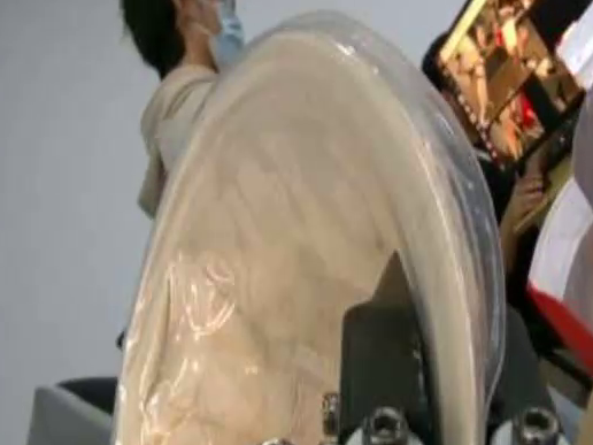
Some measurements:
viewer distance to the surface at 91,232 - 2.747 m
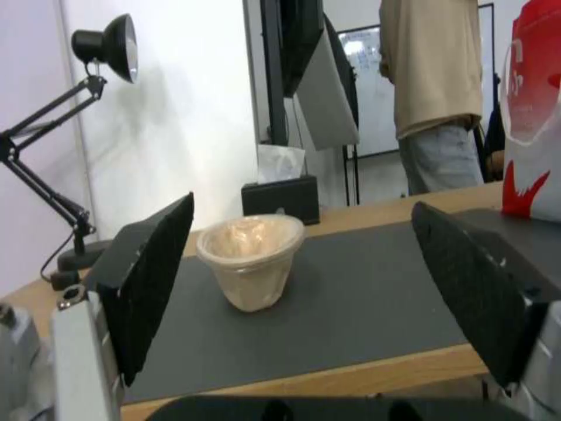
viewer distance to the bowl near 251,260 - 0.312 m
